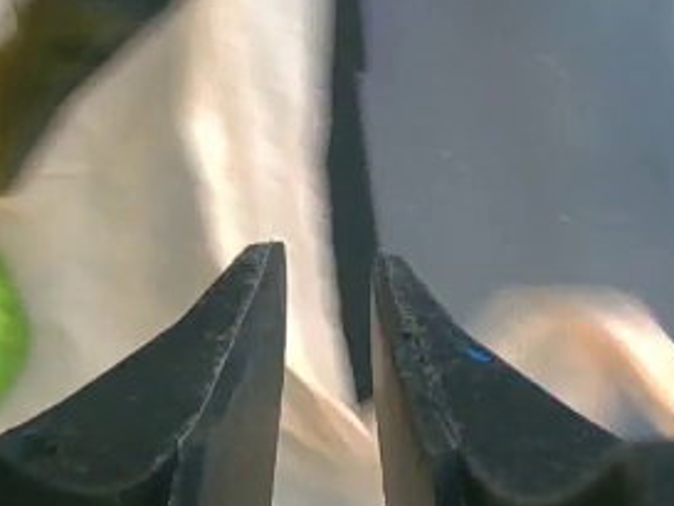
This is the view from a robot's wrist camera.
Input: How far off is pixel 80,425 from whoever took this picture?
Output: 8.3 cm.
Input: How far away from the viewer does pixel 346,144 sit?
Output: 50.2 cm.
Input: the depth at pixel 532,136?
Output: 60.3 cm.
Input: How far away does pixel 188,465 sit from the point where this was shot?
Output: 7.2 cm.
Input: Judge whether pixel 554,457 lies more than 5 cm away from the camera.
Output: Yes.
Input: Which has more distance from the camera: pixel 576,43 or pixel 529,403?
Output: Pixel 576,43.
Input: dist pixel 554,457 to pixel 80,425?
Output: 3.9 cm.
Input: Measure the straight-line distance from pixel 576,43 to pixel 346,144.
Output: 23.3 cm.
